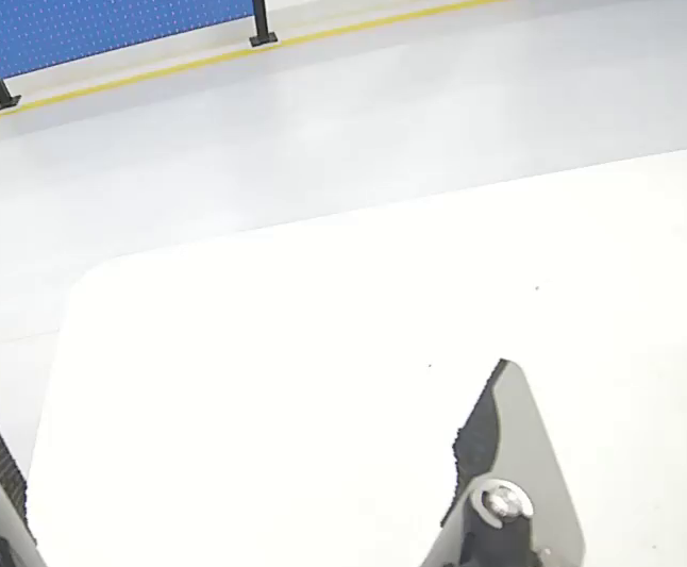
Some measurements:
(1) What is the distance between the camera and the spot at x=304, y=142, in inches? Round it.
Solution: about 78 in
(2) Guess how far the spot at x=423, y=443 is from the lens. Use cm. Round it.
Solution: about 32 cm
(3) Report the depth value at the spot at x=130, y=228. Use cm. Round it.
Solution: about 166 cm
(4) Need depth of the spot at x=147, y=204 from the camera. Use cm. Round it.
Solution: about 176 cm
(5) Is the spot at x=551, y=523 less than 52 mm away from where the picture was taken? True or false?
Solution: false
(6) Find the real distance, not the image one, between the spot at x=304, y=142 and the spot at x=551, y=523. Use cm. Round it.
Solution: about 199 cm
